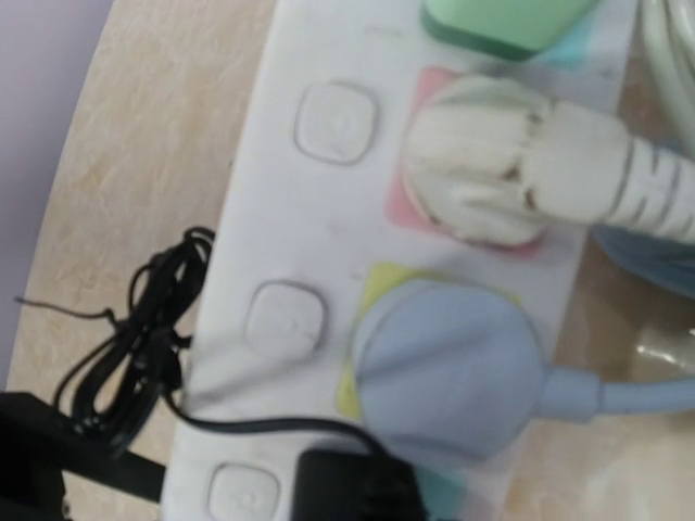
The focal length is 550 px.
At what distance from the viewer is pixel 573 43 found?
121 mm

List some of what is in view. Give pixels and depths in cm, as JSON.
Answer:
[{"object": "white plug", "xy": [478, 175], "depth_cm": 10.6}, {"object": "pale blue plug", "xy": [445, 370], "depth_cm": 11.3}]

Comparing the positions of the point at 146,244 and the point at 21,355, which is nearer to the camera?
the point at 146,244

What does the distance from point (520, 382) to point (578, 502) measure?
76 millimetres

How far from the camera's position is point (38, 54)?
1.551 feet

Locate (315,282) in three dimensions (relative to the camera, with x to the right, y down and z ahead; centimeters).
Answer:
(-0.6, 0.5, 12.9)

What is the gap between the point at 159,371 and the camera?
0.14m

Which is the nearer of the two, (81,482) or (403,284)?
(403,284)

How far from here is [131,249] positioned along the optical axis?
357 millimetres

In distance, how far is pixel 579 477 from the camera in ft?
0.52

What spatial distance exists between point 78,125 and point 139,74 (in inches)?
4.13

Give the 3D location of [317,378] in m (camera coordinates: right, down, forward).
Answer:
(-0.006, 0.028, 0.131)

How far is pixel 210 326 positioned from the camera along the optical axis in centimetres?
13.1

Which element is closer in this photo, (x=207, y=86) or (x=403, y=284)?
(x=403, y=284)

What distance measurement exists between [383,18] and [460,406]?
0.09m

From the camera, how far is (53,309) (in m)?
0.43

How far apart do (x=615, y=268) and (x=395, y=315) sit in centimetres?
9.3

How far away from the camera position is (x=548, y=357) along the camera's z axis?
135 mm
